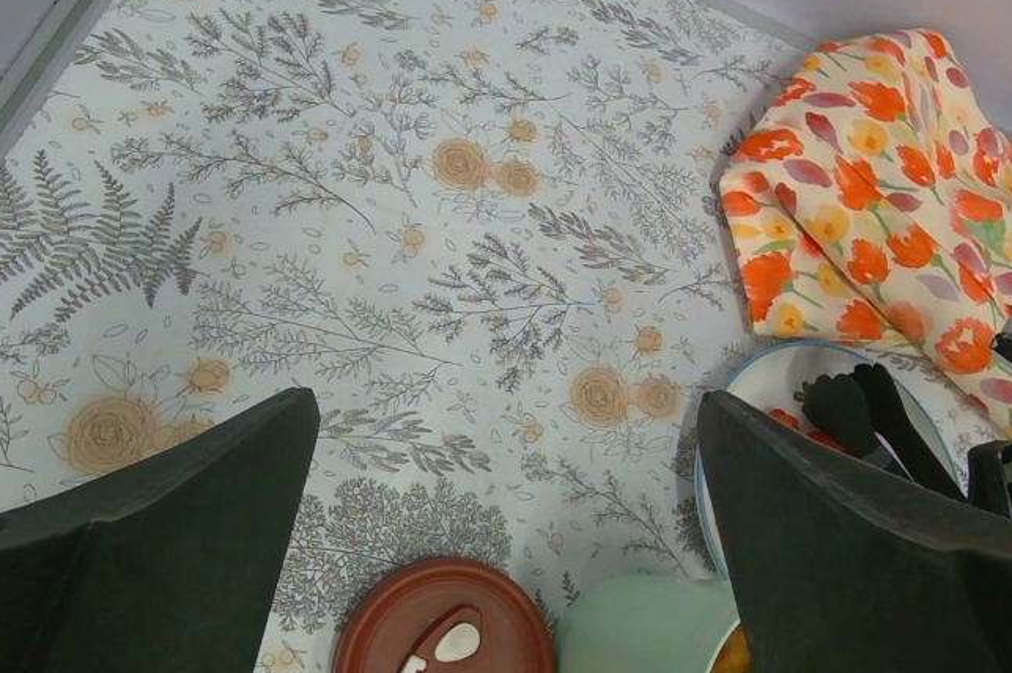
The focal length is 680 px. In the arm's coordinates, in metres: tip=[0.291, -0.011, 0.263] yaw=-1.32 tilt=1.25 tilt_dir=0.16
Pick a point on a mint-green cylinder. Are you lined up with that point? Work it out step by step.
Mint-green cylinder: pixel (646, 626)
Going straight down, the gripper lands at: (390, 503)
Gap right in the picture: about 0.108 m
Gap up in the picture: about -0.059 m
Picture right, in the arm's axes = (cos(yaw), sin(yaw)) = (cos(-1.32), sin(-1.32)) = (0.248, -0.969)
Picture up, in the arm's axes = (-sin(yaw), cos(yaw)) = (0.969, 0.248)
Move = gap right * picture right + gap up * picture up = 0.108 * (0.248, -0.969) + (-0.059) * (0.969, 0.248) = (-0.030, -0.119) m
Target = tip + move = (0.291, -0.011) + (-0.030, -0.119) = (0.261, -0.130) m
Distance to move = sqrt((-0.030)^2 + (-0.119)^2) = 0.123 m
Lined up (within 0.02 m)? 0.123 >= 0.02, so no
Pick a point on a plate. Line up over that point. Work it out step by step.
Plate: pixel (790, 364)
Going straight down, the gripper lands at: (390, 503)
Gap right in the picture: about 0.268 m
Gap up in the picture: about 0.101 m
Picture right, in the arm's axes = (cos(yaw), sin(yaw)) = (cos(-1.32), sin(-1.32)) = (0.248, -0.969)
Picture up, in the arm's axes = (-sin(yaw), cos(yaw)) = (0.969, 0.248)
Move = gap right * picture right + gap up * picture up = 0.268 * (0.248, -0.969) + 0.101 * (0.969, 0.248) = (0.164, -0.235) m
Target = tip + move = (0.291, -0.011) + (0.164, -0.235) = (0.455, -0.246) m
Distance to move = sqrt(0.164^2 + (-0.235)^2) = 0.287 m
Already lined up (within 0.02 m)? 0.287 >= 0.02, so no
